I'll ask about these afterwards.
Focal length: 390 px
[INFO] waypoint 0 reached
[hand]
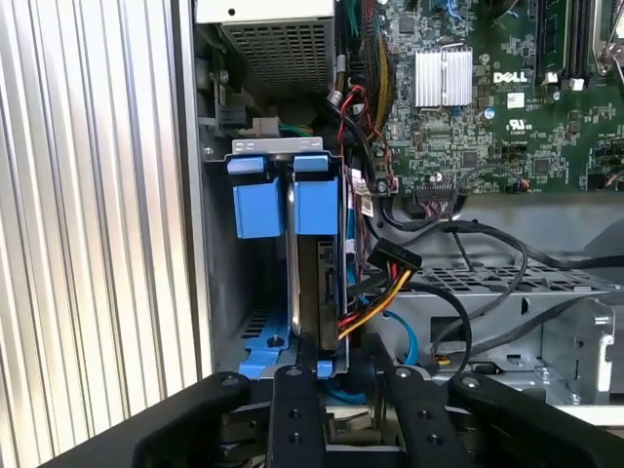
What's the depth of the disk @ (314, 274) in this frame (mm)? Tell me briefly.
198 millimetres.

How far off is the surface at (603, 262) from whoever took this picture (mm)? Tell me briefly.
Roughly 261 millimetres.

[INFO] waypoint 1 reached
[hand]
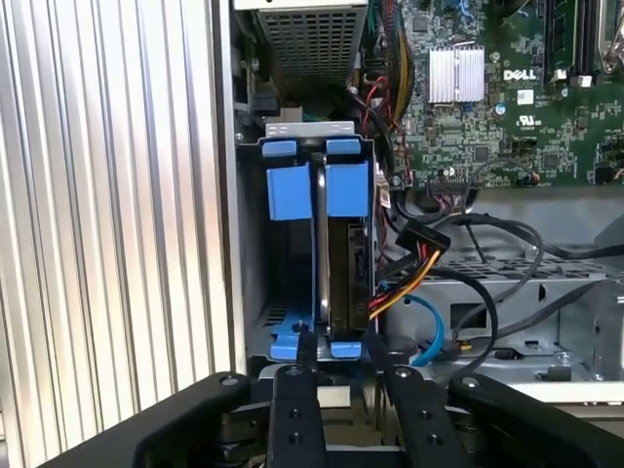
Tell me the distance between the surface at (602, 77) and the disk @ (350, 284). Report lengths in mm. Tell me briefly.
Roughly 292 millimetres.

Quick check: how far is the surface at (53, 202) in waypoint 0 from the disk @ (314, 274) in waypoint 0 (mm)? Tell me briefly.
approx 303 millimetres

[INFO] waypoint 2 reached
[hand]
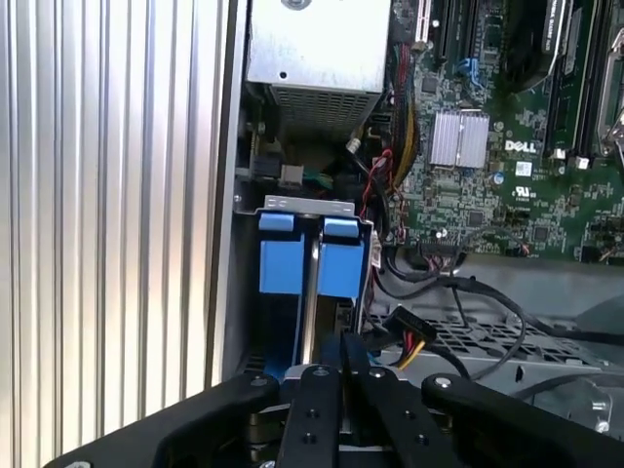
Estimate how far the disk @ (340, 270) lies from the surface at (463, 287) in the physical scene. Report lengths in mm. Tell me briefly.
Close to 175 millimetres.

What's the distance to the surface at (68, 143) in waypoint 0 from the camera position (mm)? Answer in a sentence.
It's roughly 355 millimetres from the lens.

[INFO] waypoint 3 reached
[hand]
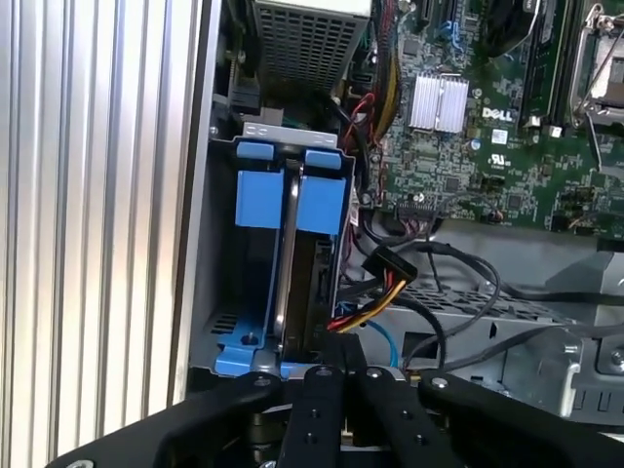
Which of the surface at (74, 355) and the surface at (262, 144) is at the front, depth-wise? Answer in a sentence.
The nearer one is the surface at (262, 144).

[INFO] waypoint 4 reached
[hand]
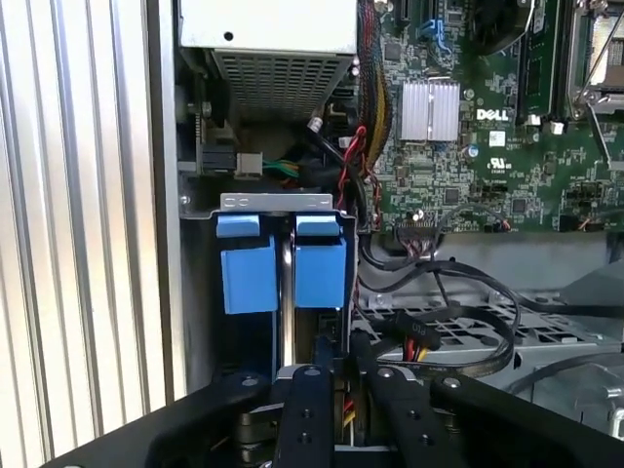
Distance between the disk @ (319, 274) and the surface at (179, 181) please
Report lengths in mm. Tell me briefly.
Just about 65 millimetres.

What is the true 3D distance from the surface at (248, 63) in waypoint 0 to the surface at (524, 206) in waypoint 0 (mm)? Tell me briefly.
About 256 millimetres.

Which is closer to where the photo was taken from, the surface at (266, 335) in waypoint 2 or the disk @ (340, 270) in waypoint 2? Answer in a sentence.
The disk @ (340, 270) in waypoint 2 is nearer.

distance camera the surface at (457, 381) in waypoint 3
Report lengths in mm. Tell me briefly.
Depth: 112 millimetres.

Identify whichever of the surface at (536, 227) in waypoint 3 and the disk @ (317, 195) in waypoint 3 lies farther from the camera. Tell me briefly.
Probably the surface at (536, 227) in waypoint 3.

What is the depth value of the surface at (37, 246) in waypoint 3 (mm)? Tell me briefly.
334 millimetres or so.

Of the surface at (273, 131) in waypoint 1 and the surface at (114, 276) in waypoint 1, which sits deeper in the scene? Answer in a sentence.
The surface at (114, 276) in waypoint 1 is further away.

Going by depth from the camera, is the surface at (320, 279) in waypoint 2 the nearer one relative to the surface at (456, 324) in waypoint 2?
yes

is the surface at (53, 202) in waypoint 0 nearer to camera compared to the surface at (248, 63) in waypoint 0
no

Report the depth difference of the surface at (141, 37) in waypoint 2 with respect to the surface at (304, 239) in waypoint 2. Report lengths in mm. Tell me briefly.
140 millimetres.

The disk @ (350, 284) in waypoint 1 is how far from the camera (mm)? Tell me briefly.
Estimated at 204 millimetres.

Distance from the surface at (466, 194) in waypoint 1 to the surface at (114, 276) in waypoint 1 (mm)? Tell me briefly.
About 333 millimetres, straight-line.

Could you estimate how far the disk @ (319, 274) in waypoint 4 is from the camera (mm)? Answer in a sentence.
It's 158 millimetres away.

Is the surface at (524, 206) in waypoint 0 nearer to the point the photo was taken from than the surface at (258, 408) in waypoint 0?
no

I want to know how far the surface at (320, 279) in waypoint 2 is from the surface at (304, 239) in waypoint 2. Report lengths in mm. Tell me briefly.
approx 22 millimetres

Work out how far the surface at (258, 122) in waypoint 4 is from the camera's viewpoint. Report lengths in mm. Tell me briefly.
Approximately 274 millimetres.

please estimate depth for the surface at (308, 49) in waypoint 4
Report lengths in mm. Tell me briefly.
138 millimetres.

